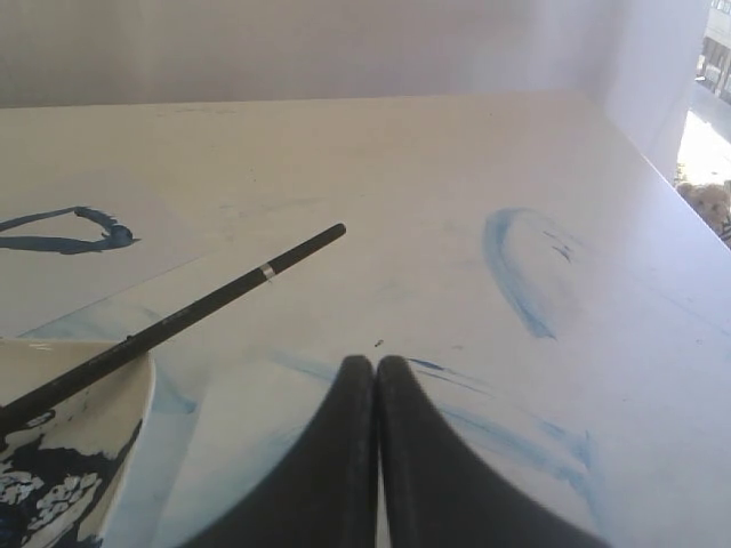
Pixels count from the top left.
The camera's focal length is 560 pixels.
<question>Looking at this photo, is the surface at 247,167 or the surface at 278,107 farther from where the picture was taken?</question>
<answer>the surface at 278,107</answer>
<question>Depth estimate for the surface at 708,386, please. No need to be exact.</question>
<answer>32 centimetres</answer>
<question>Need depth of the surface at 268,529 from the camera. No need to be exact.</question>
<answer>6 centimetres</answer>
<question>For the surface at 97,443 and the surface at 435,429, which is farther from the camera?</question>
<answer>the surface at 97,443</answer>
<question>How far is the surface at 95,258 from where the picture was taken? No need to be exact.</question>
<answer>43 centimetres</answer>
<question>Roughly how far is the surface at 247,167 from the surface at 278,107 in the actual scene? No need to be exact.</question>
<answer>16 centimetres</answer>
